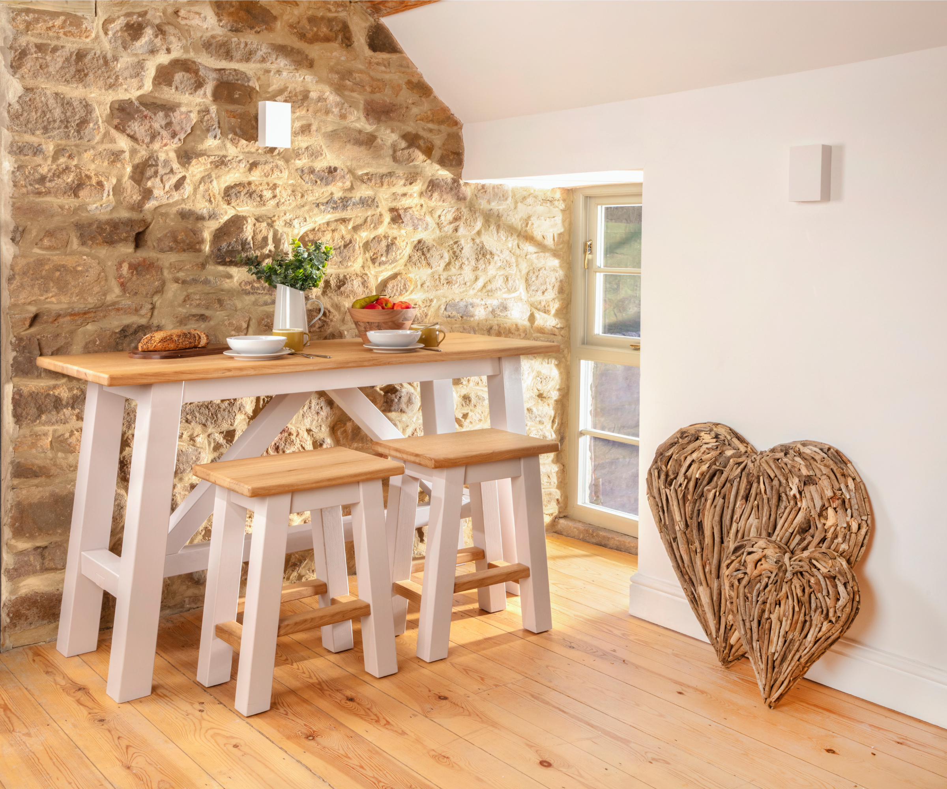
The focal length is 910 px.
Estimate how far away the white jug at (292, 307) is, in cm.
289.8
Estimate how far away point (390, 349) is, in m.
2.875
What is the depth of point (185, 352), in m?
2.566
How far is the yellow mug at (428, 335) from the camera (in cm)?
296.5
